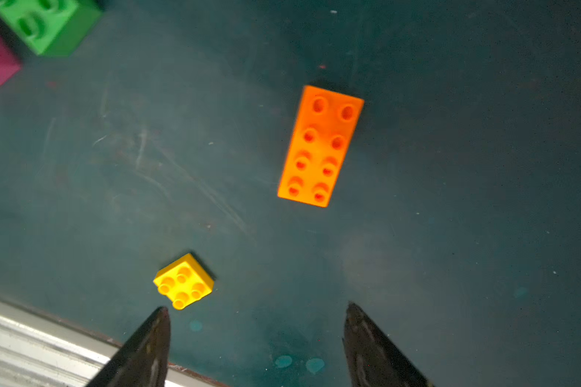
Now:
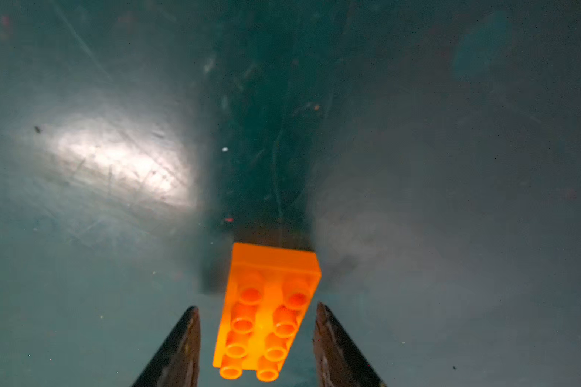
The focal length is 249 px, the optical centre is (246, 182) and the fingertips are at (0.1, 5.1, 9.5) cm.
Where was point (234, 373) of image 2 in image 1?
[296, 194]
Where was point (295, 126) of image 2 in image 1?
[377, 3]
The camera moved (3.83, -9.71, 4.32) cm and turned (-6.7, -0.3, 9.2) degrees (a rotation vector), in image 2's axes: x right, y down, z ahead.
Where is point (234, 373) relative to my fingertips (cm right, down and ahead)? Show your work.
Match in image 1: (296, 194)
Lens distortion: small
Corrected for the turn = (296, 194) rotated by (6.7, 0.3, -9.2) degrees = (296, 157)
Shift in y = 157 - 373 = -216 px
Pixels from centre = 157 - 182 = -25 px
Depth = (focal length * move down - pixels from centre * move ahead) / shift = (249 * (-9.71) - (-25) * 4.32) / (-216) = (-2417.79 - (-108)) / (-216) = -2309.79 / (-216) = 10.7 cm
Right of the camera: about -0.5 cm
Down from the camera: about 7.7 cm
Offset = (right, down, depth) - fingertips = (-0.5, 7.7, 10.7) - (0.1, 5.1, 9.5) = (-0.6, 2.6, 1.2) cm
Between the fingers? no
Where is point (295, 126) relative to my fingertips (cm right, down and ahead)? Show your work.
Match in image 1: (377, 3)
Lens distortion: small, but non-square pixels can throw off triangulation
Depth by eye: about 7.6 cm
Right of the camera = (x - centre x) * depth / focal length = (295 - 246) * 7.6 / 249 = 1.5 cm
Down from the camera = (y - centre y) * depth / focal length = (126 - 182) * 7.6 / 249 = -1.7 cm
Offset = (right, down, depth) - fingertips = (1.5, -1.7, 7.6) - (0.1, 5.1, 9.5) = (1.4, -6.8, -1.9) cm
Between the fingers? no
